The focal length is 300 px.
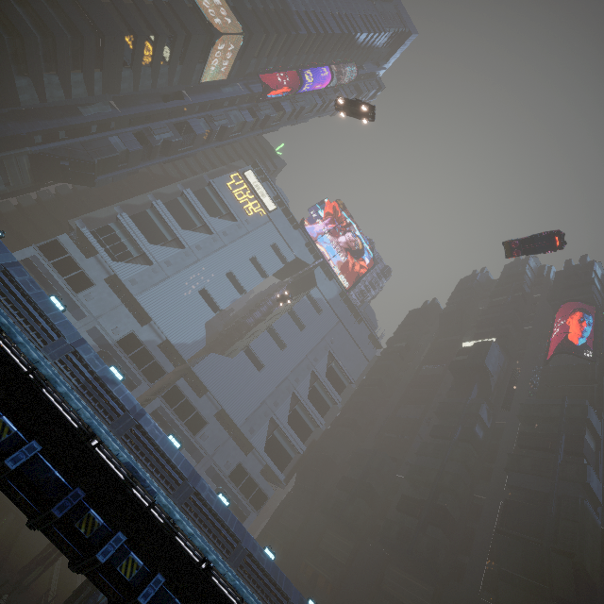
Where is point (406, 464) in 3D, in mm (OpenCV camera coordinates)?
(16683, 26043, 48312)

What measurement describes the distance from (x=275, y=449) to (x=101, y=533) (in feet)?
161

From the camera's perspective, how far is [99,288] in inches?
1667

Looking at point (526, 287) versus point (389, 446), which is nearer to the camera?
point (389, 446)

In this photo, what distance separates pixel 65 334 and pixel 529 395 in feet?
187

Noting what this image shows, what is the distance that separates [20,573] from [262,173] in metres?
66.0

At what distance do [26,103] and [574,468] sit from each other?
72.3m

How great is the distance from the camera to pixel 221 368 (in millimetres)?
49031

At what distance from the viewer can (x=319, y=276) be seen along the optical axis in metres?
66.0

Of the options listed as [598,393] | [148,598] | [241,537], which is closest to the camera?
[148,598]

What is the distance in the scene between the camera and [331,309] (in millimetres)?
65562

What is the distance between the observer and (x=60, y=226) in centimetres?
5506

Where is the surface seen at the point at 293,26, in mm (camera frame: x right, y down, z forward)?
(-1472, -50472, 55406)

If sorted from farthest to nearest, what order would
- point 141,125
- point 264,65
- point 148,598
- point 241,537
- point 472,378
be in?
point 264,65 > point 472,378 > point 141,125 > point 241,537 > point 148,598

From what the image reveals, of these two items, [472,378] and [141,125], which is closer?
[141,125]

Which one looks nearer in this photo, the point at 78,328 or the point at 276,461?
the point at 78,328

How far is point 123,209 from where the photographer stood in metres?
49.7

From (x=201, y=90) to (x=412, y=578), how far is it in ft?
246

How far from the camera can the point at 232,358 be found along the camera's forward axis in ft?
167

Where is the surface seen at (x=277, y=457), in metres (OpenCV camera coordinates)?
(-4.08, 26.33, 51.22)

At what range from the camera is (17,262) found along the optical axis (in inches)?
734

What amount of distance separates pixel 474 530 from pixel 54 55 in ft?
233

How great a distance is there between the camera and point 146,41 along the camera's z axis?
38.8 metres
